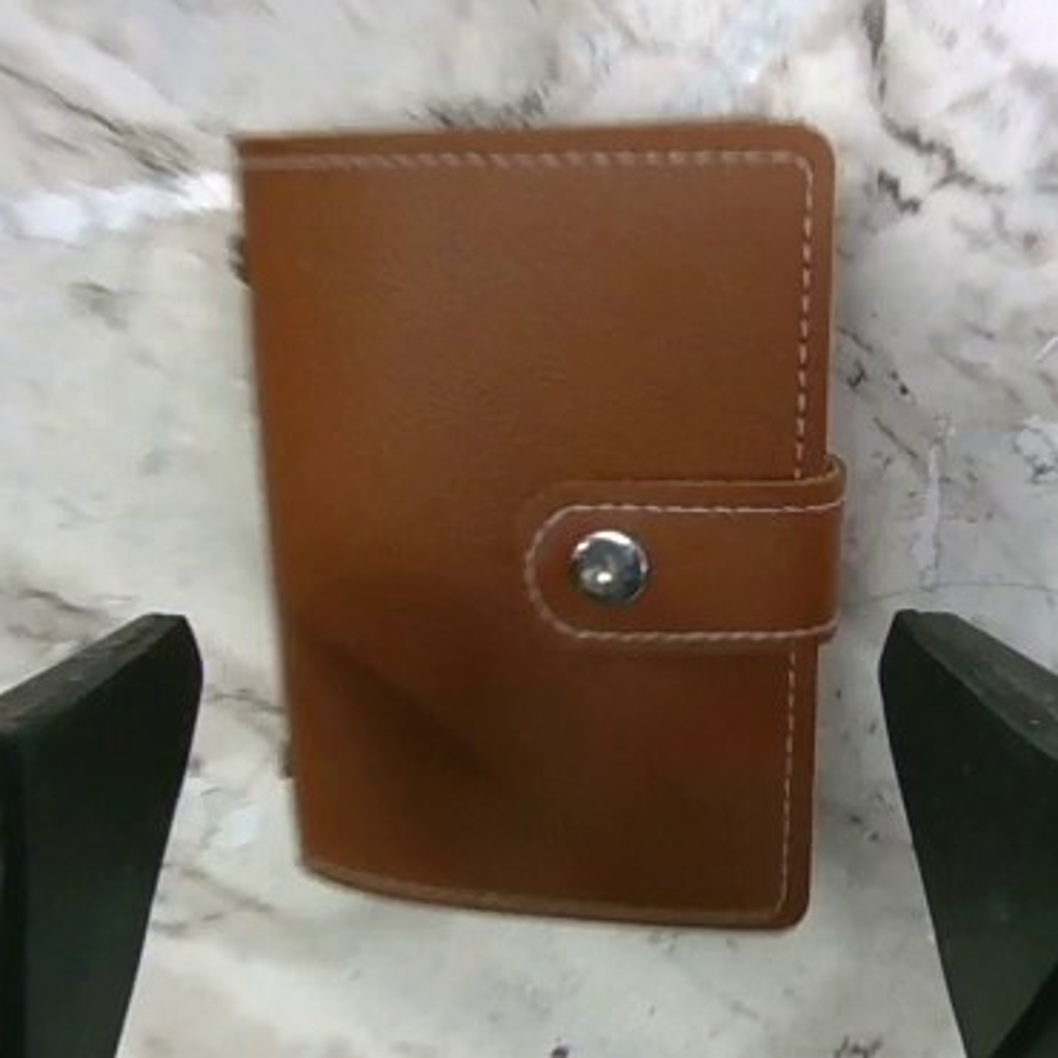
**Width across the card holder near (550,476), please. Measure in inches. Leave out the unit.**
2.9

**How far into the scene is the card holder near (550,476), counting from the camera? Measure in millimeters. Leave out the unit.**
154

